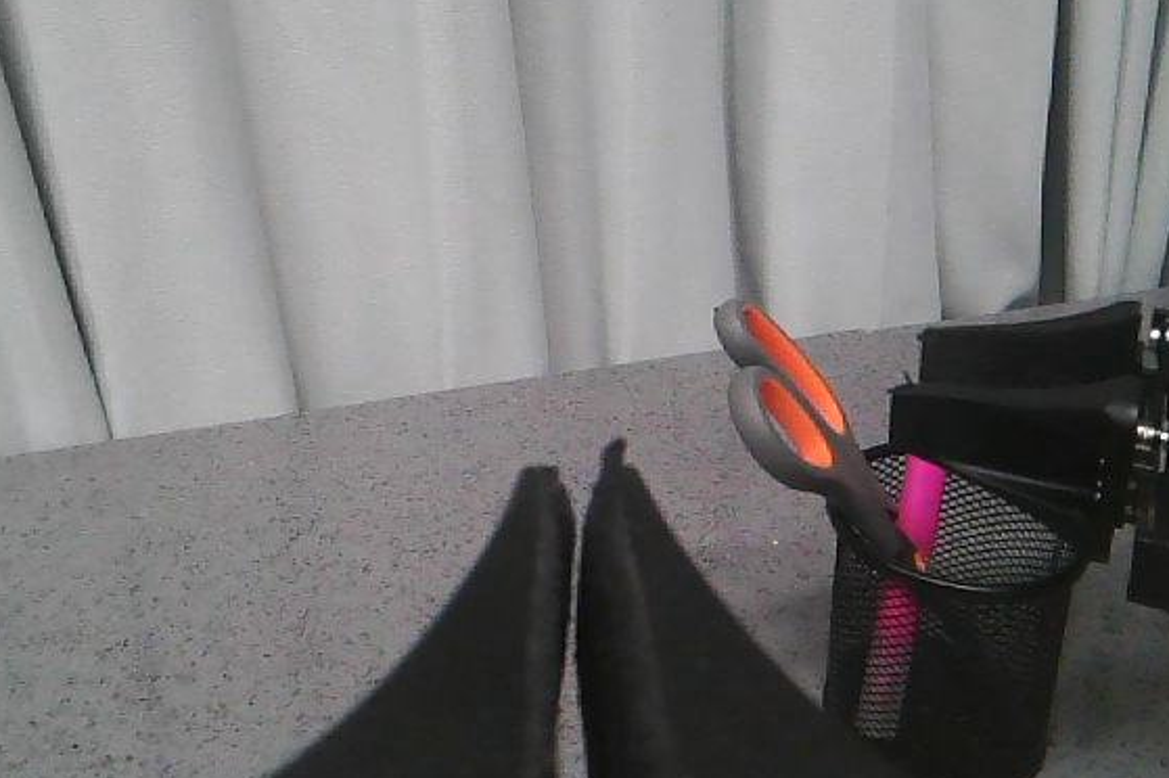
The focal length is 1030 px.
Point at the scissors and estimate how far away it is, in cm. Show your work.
Position in the image: (789, 415)
Edges: (723, 303), (851, 524)
Span in pixels = sqrt((851 - 723)^2 + (524 - 303)^2) = 255 px
Physical span: about 8.9 cm
Depth = focal length * physical span / span in pixels = 1030 * 8.9 / 255 = 35.9 cm
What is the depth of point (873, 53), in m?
0.640
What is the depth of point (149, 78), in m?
0.535
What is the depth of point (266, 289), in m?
0.609
